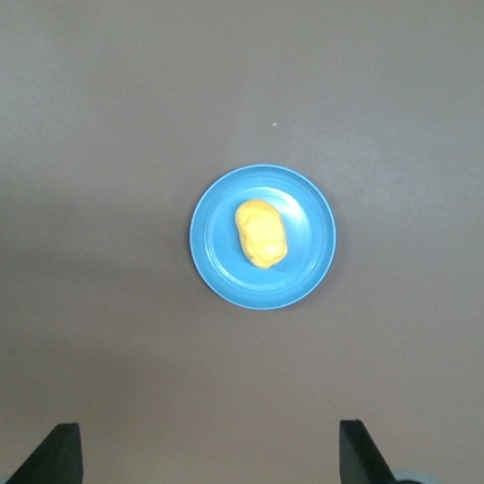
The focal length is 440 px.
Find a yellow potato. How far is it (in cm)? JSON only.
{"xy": [261, 227], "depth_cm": 55.8}
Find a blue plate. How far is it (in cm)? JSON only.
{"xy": [253, 287], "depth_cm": 61.7}
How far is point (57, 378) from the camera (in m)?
0.68
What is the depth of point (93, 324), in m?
0.66
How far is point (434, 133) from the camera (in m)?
0.58
